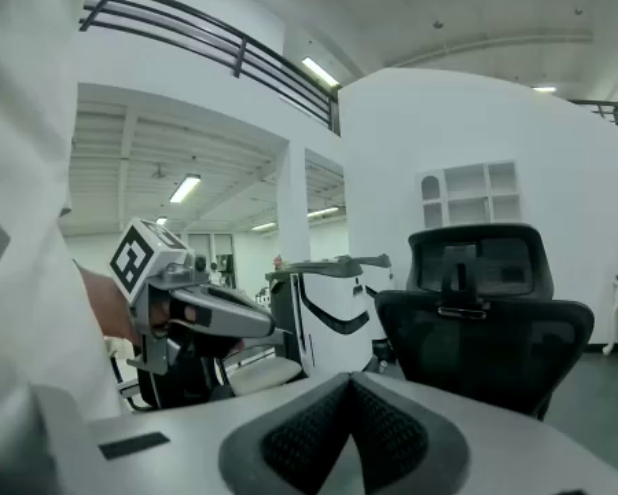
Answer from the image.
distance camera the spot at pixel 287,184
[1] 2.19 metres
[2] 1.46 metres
[1] 2.19 metres
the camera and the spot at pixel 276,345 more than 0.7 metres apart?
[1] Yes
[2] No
[1] Yes
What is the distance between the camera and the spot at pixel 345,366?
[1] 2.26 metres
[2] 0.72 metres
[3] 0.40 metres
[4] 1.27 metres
[4] 1.27 metres
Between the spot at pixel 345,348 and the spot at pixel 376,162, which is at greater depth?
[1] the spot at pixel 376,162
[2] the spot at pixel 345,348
[1] the spot at pixel 376,162
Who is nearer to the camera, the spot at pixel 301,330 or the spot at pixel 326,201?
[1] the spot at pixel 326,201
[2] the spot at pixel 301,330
[2] the spot at pixel 301,330
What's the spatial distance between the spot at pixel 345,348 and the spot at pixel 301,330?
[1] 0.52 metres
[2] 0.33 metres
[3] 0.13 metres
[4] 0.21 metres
[2] 0.33 metres
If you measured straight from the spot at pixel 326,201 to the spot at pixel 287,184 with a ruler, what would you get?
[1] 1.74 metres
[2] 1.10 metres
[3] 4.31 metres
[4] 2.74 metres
[4] 2.74 metres
